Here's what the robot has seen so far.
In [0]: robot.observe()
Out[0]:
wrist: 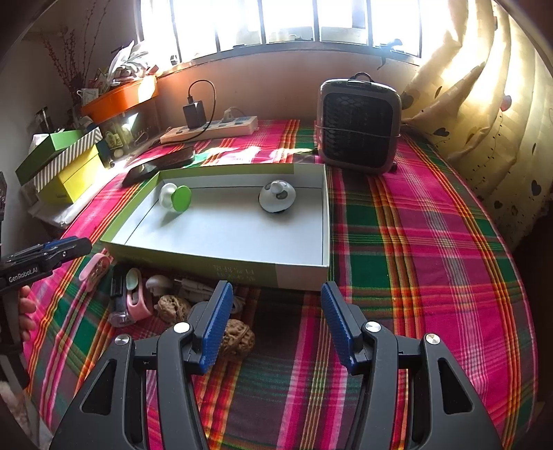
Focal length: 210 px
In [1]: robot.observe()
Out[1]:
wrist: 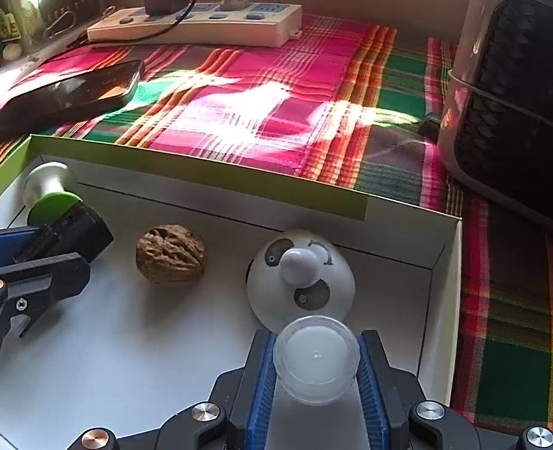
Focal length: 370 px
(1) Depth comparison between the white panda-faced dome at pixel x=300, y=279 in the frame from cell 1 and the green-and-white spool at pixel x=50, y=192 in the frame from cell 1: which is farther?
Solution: The green-and-white spool
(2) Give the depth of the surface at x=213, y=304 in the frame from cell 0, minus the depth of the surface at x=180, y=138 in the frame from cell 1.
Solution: -132 mm
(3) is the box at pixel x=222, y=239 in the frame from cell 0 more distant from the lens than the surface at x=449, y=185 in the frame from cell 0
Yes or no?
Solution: No
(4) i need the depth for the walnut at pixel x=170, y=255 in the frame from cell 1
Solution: 138 mm
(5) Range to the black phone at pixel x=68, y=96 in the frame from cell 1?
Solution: 267 mm
